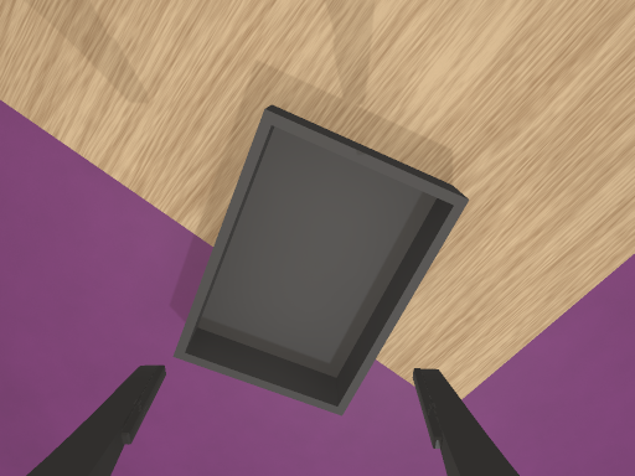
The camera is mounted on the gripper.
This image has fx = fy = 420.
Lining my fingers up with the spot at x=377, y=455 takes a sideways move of 5 cm right.
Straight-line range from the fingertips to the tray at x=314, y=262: 11 cm.
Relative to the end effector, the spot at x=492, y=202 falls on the right.
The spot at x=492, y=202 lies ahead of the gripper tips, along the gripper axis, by 11 cm.
